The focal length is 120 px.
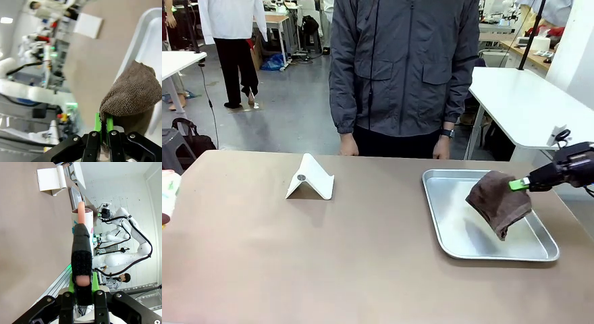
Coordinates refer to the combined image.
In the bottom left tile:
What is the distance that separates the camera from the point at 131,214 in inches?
160.15

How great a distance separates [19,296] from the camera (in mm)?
258

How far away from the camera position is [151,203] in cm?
373.1

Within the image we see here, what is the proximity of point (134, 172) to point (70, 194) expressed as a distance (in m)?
3.964

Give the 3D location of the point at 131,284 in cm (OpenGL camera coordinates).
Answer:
(203.9, -164.5, -440.8)

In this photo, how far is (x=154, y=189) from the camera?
10.544 feet

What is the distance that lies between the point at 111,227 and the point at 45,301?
169.55 inches

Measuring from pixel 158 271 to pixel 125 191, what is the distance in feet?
10.582

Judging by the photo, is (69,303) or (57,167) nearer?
(69,303)

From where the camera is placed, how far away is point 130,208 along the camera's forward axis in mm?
4048

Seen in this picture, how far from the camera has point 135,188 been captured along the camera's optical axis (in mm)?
3870

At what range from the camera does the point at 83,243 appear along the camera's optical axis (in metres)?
0.107

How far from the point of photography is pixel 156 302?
9.800 feet

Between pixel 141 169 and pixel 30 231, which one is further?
pixel 141 169

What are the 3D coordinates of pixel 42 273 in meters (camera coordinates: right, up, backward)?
(-0.127, -0.099, -0.384)

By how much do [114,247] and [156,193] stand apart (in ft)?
7.537

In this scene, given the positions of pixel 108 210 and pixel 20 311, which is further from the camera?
pixel 108 210

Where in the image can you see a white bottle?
(88, 224)
